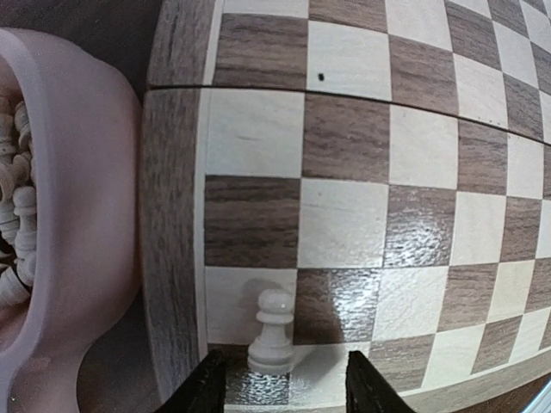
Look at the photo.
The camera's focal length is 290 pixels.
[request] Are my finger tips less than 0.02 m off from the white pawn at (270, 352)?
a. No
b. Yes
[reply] b. Yes
